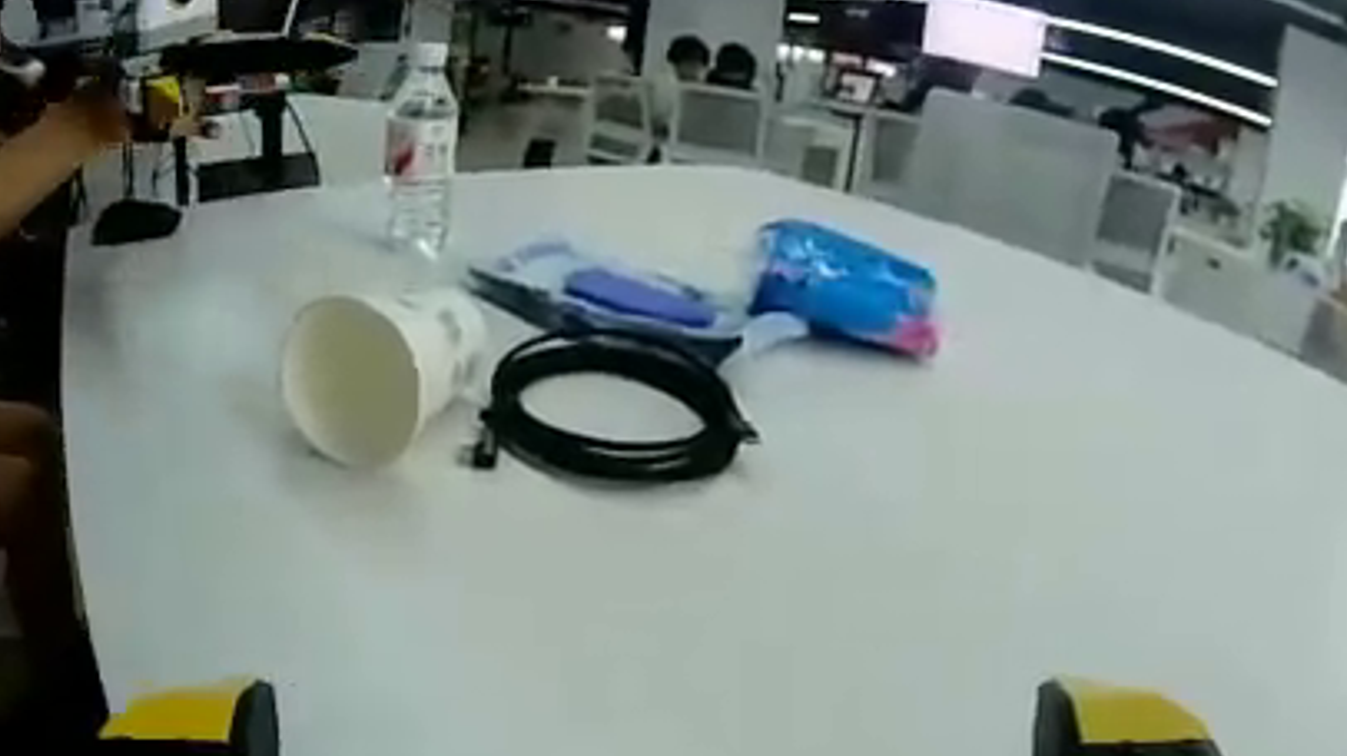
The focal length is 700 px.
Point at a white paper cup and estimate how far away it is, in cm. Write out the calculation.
Location: (373, 366)
Endpoints: (381, 300), (391, 462)
Size in pixels = √((391 − 381)² + (462 − 300)²) = 162 px
Actual size ≈ 6.6 cm
Depth = focal length × actual size ÷ size in pixels = 700 × 6.6 ÷ 162 = 28.5 cm
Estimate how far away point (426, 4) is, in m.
4.635
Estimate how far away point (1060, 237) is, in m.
1.255
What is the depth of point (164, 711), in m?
0.078
